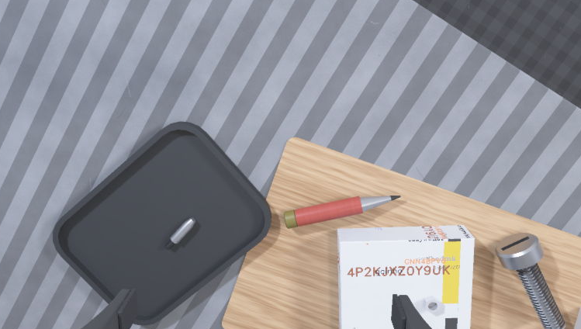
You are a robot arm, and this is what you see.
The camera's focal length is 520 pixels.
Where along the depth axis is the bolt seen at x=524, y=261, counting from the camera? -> Depth: 17.9 inches.
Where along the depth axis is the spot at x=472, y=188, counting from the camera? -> Depth: 18.9 inches.
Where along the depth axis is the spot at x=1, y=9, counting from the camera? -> Depth: 17.7 inches.
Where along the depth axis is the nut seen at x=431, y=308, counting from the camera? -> Depth: 18.5 inches.
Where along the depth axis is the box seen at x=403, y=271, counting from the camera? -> Depth: 18.3 inches.
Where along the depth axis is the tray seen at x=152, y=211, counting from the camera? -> Depth: 19.3 inches.
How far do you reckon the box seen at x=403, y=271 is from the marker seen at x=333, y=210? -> I get 3.3 inches.
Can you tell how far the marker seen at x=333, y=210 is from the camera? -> About 18.5 inches.
